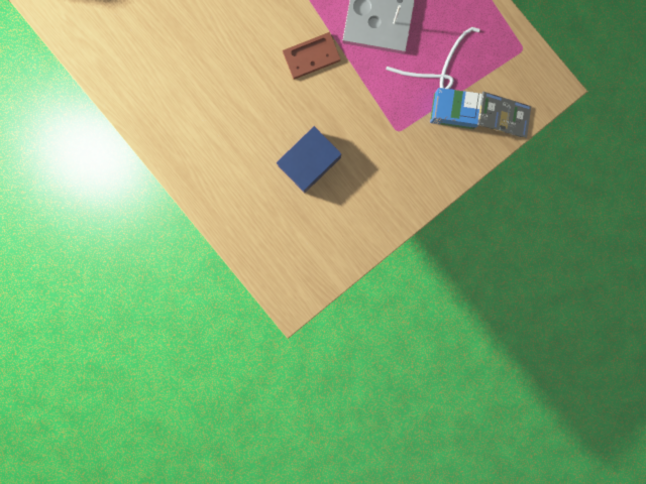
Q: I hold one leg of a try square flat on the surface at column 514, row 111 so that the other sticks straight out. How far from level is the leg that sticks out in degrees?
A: 70°
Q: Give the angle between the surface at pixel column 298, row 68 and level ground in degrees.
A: 0°
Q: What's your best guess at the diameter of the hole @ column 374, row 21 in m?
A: 0.025 metres
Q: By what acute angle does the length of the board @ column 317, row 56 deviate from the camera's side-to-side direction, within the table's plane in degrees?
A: 21°
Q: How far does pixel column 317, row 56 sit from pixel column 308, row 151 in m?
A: 0.196 metres
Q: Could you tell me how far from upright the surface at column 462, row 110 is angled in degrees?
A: 90°
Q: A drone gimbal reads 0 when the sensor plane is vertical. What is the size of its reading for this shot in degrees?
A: 89°
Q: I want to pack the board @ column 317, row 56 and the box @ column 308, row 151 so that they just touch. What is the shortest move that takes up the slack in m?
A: 0.110 metres
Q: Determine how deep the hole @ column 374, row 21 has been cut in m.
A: 0.010 metres
